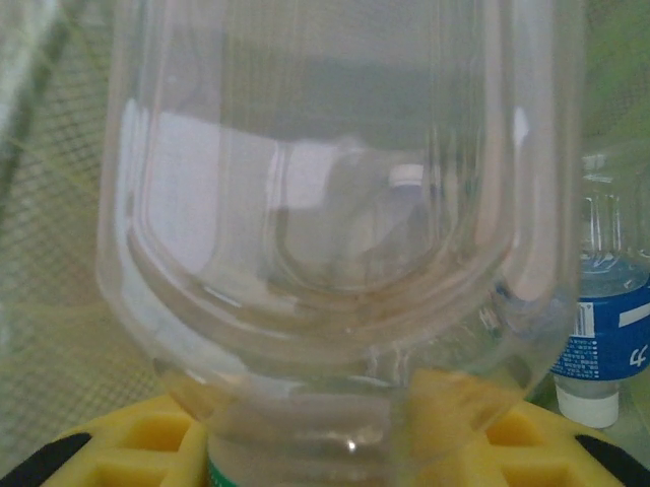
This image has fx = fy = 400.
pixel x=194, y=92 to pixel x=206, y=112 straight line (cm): 0.9
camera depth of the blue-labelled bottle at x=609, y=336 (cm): 18.9
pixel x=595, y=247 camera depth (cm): 19.0
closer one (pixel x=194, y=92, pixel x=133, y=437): pixel x=133, y=437
